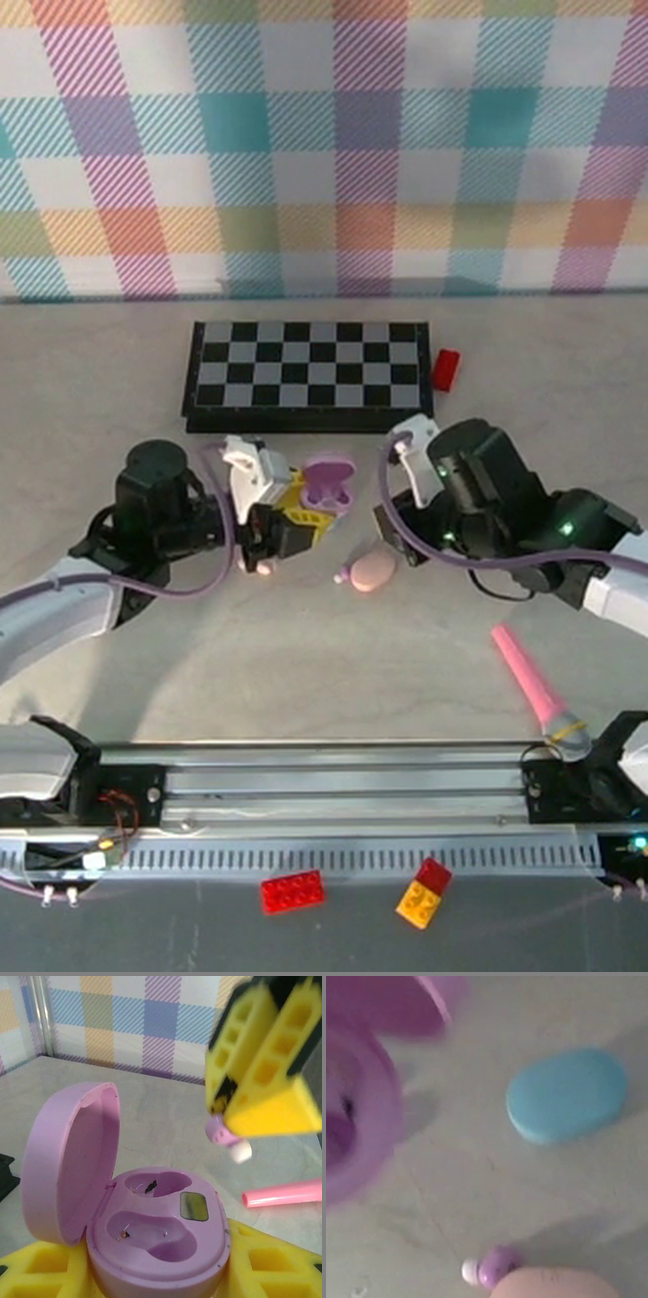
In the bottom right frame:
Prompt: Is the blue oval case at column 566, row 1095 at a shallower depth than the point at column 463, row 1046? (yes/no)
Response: yes

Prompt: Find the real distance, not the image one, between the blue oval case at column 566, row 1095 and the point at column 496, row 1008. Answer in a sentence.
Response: The direct distance between the blue oval case at column 566, row 1095 and the point at column 496, row 1008 works out to 8.1 cm.

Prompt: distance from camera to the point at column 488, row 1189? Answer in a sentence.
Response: The camera's distance to the point at column 488, row 1189 comes out to 32.1 cm.

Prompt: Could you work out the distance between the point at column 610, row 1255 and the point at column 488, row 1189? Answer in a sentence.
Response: A straight line from the point at column 610, row 1255 to the point at column 488, row 1189 would be 6.9 cm long.

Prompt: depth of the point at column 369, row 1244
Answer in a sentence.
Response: Along the camera's viewing axis, the point at column 369, row 1244 is 32.0 cm out.

